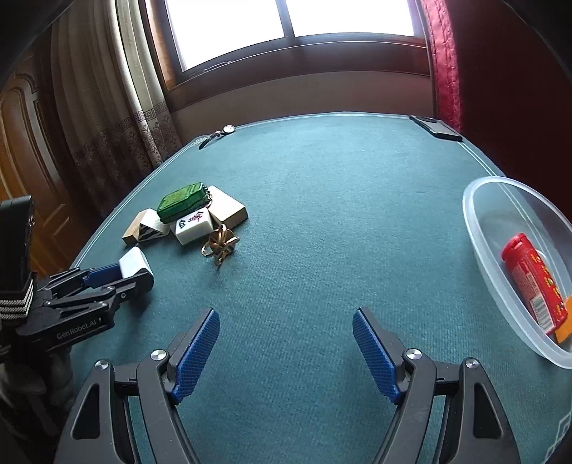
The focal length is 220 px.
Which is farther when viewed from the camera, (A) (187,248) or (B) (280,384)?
(A) (187,248)

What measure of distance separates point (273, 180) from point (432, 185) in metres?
0.20

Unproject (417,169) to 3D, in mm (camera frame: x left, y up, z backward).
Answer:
(-178, 112, -248)

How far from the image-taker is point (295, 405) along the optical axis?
0.348 feet

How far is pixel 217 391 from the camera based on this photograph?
0.12 meters

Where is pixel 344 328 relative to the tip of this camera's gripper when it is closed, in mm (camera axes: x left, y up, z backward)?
(-36, -14, -5)

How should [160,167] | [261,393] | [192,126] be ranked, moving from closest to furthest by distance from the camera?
[261,393] → [160,167] → [192,126]

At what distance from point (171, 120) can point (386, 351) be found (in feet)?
3.52

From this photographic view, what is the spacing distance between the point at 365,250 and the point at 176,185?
0.35 metres

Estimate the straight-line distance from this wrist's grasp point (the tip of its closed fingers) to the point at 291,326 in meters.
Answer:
0.02

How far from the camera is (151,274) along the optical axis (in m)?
0.18

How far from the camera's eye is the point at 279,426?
0.323ft

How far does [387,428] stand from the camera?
84mm

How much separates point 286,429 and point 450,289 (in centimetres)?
14.8

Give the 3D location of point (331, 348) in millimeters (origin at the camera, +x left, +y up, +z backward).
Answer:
(-28, -61, -127)

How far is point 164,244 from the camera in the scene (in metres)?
0.24

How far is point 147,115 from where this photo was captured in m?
0.66

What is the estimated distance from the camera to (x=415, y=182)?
22.6cm

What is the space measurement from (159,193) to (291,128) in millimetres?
310

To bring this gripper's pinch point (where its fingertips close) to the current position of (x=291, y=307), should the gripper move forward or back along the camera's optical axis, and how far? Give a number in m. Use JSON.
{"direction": "forward", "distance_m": 0.023}

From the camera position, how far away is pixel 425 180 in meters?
0.23

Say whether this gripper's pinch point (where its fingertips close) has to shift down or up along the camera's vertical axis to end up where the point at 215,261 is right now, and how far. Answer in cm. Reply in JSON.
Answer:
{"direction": "up", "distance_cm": 2.7}

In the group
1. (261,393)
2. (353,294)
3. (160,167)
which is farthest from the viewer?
(160,167)

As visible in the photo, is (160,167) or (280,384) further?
(160,167)

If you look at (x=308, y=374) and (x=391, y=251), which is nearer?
(x=308, y=374)

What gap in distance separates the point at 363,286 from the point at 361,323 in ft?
0.18

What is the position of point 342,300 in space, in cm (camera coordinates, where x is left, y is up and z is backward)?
(-3.9, -3.4, -14.8)
